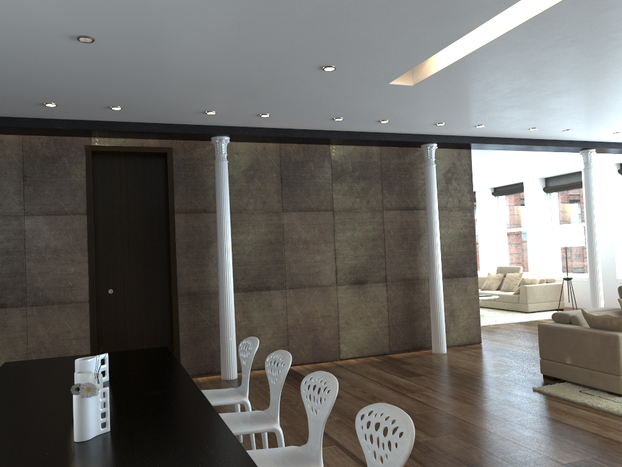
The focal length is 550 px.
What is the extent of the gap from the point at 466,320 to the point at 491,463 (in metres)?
4.55

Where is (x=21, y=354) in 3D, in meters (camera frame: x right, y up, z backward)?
(-3.17, -1.33, -6.00)

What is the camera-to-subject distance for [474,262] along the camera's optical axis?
815cm

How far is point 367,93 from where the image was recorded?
17.7 feet

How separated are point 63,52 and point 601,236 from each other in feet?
35.3

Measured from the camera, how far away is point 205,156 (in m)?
6.82

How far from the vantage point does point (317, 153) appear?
735cm

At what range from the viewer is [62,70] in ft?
14.4

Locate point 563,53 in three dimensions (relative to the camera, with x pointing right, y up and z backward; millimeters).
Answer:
(2071, 1477, -4499)

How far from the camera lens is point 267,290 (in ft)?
23.0

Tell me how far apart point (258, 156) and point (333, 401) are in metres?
4.90

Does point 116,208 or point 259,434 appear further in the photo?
point 116,208

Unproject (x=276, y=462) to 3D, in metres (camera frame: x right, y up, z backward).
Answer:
(-0.17, -1.12, -2.67)

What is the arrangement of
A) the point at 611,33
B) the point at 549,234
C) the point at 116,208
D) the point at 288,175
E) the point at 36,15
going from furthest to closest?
the point at 549,234 → the point at 288,175 → the point at 116,208 → the point at 611,33 → the point at 36,15

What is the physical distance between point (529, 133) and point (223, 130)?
431 cm

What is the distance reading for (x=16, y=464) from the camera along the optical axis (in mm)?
1989

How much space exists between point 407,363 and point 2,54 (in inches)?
214

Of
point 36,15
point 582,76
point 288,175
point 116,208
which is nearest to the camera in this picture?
point 36,15

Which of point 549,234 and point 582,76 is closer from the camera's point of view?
point 582,76

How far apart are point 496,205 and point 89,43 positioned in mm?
12729

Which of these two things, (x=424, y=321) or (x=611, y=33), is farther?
(x=424, y=321)

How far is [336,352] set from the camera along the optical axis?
288 inches

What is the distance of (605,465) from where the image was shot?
354cm
